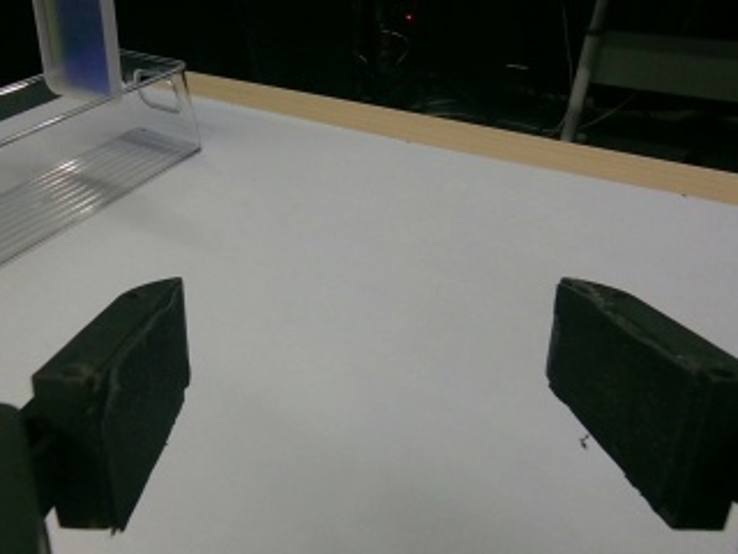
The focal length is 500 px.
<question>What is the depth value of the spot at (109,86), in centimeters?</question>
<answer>34.8 cm.</answer>
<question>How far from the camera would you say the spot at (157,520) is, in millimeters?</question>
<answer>188 mm.</answer>
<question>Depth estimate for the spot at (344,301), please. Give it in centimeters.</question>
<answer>27.9 cm.</answer>
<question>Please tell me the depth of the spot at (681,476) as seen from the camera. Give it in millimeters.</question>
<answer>72 mm.</answer>
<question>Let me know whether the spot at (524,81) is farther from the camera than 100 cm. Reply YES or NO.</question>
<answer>YES.</answer>
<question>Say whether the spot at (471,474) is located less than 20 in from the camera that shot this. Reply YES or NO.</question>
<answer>YES.</answer>
